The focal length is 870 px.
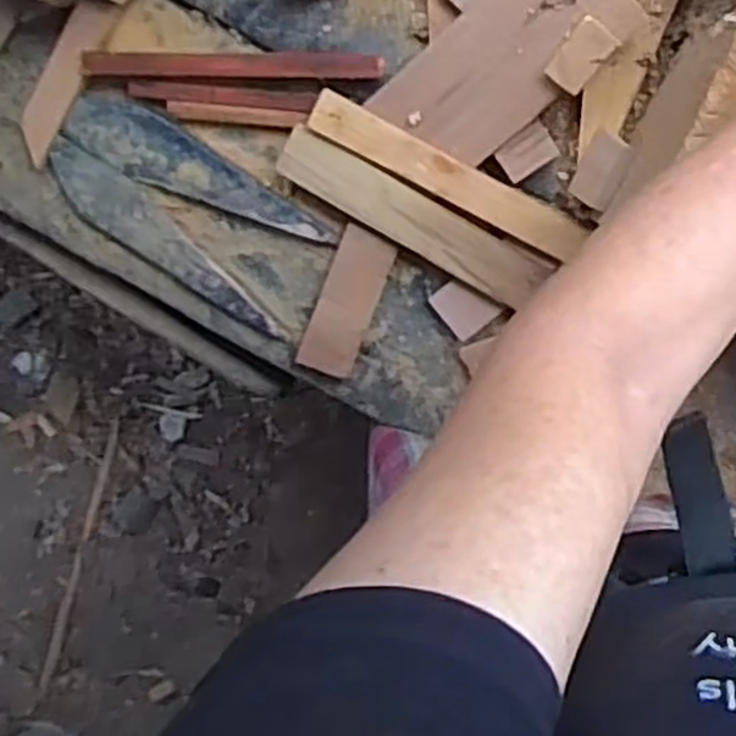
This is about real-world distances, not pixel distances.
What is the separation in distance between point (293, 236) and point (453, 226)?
0.124 meters

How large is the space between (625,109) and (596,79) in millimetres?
30

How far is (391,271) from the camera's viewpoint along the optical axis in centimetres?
66.3

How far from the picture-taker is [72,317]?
4.565ft

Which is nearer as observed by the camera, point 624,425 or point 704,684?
point 704,684

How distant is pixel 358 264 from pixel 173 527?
915 millimetres

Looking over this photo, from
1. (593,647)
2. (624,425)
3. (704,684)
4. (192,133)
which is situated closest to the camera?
(704,684)

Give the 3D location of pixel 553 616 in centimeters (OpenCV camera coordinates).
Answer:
(4.8, 6.3, 22.8)

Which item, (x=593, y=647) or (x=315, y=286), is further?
(x=315, y=286)

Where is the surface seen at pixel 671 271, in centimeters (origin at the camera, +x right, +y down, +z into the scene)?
(11.3, -3.6, 30.9)

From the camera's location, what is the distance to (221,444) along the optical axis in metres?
1.391

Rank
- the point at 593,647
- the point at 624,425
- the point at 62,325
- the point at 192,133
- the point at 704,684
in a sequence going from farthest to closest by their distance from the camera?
the point at 62,325, the point at 192,133, the point at 624,425, the point at 593,647, the point at 704,684

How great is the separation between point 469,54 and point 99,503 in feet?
3.555

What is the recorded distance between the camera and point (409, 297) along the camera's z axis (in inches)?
26.41

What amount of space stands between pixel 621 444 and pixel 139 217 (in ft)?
1.621

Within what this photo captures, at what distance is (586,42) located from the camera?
1.811ft

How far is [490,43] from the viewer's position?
57.7 cm

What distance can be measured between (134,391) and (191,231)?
0.796 meters

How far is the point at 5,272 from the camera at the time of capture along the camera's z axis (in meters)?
1.377

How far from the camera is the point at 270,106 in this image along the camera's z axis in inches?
25.05

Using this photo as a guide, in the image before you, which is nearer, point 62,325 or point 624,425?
point 624,425

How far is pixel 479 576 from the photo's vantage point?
0.736 feet

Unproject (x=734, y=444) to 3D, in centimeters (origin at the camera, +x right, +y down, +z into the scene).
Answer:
(28.2, 5.9, 64.9)
